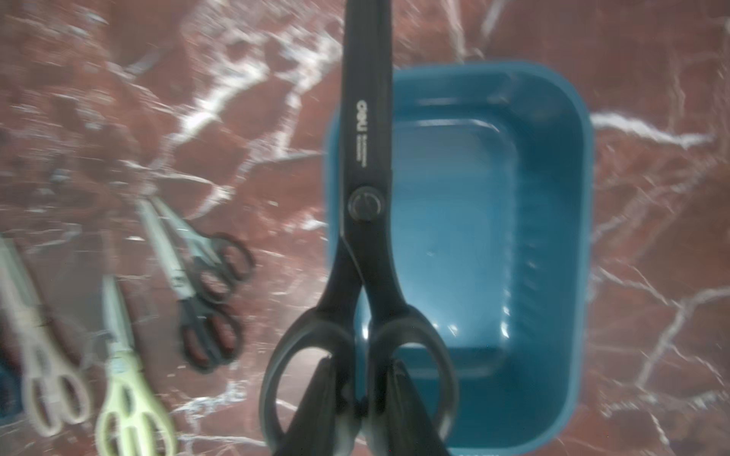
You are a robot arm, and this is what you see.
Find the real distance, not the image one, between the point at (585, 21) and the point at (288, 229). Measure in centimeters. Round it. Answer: 30
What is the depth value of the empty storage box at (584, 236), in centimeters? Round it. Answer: 16
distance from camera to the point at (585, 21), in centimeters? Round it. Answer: 21
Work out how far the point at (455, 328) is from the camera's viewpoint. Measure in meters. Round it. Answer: 0.24
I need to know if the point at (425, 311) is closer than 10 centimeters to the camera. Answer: Nope.
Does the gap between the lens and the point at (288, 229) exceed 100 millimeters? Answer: Yep.
